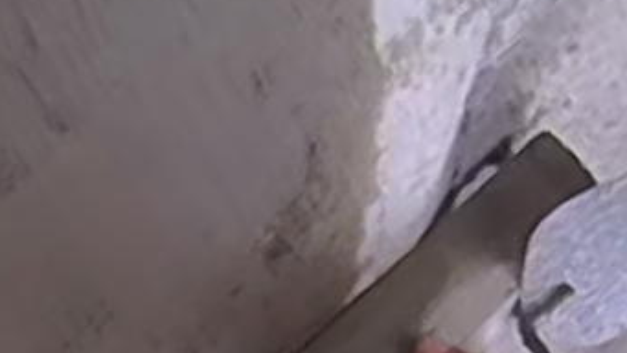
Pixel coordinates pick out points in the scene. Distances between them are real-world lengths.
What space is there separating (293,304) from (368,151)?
0.274 ft

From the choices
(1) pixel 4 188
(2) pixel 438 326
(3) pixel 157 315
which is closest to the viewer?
(1) pixel 4 188

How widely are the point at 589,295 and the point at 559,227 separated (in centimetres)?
4.7

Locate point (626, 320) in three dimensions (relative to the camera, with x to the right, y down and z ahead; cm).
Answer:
(15.8, 7.4, 73.1)

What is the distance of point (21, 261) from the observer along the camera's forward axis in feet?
1.43

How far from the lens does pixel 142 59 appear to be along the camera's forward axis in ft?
1.37

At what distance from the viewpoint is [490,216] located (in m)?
0.73

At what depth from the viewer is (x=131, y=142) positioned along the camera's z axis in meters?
0.45

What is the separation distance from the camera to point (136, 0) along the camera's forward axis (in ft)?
1.30

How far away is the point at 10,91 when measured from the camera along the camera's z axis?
0.37 meters

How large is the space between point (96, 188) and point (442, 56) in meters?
0.20

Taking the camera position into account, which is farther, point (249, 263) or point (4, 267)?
point (249, 263)

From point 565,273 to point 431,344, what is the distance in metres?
0.08

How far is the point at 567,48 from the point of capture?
77.1 cm

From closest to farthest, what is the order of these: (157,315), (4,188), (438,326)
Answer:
(4,188)
(157,315)
(438,326)

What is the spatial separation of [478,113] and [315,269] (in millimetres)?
137

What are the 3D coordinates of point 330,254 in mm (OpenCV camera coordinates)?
(7, 35, 631)

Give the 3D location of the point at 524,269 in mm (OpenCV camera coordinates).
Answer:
(103, 45, 699)

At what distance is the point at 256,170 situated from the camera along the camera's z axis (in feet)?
1.71

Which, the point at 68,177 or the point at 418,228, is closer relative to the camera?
the point at 68,177

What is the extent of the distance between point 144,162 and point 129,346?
0.10 meters

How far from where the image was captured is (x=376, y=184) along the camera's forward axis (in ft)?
2.06

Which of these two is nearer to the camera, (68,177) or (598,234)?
(68,177)
